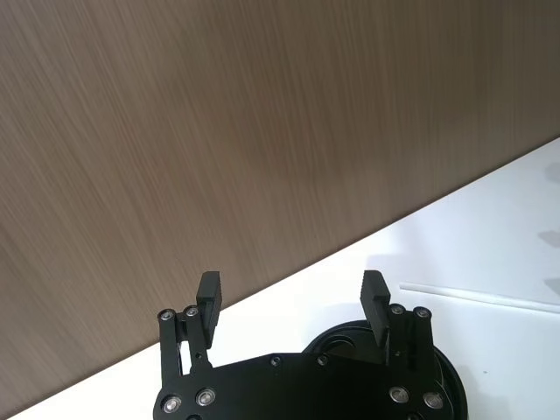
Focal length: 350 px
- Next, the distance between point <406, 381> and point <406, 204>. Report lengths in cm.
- ~41.5 centimeters
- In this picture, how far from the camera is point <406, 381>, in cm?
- Maybe 11.3 centimeters.
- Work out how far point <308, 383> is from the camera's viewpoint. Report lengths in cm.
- It's 11.4 centimeters away.
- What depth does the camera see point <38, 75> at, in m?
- 0.278 meters from the camera.
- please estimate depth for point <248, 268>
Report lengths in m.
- I'd say 0.418 meters.
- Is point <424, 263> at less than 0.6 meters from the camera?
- yes
